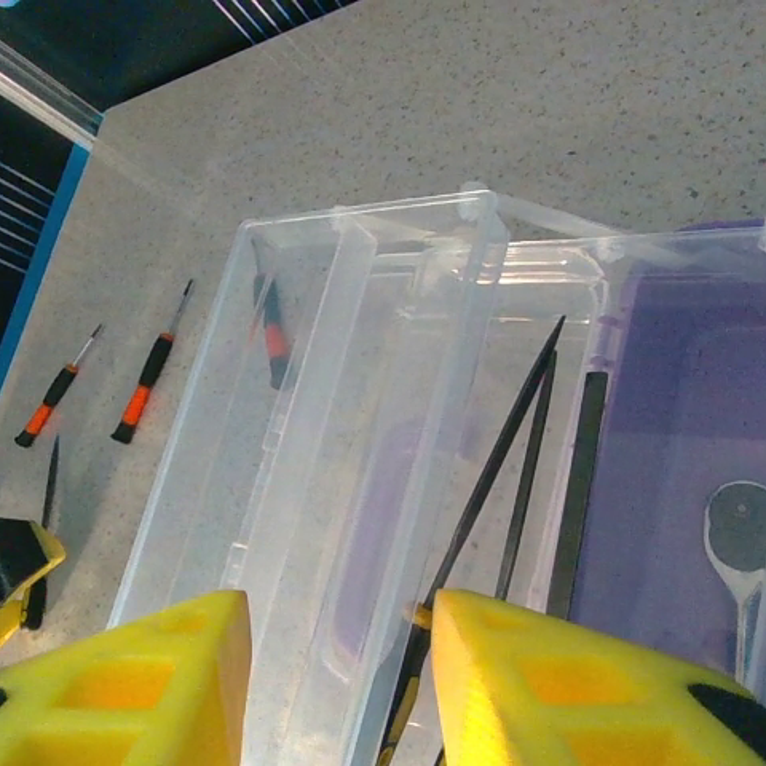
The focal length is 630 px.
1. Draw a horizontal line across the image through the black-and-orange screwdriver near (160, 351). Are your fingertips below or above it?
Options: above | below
below
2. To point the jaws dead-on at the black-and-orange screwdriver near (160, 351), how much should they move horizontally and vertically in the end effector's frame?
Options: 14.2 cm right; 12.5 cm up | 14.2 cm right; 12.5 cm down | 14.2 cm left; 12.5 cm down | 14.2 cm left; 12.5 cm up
14.2 cm left; 12.5 cm down
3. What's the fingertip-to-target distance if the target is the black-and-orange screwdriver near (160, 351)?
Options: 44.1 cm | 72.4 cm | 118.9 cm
44.1 cm
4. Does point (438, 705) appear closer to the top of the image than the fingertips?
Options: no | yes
no
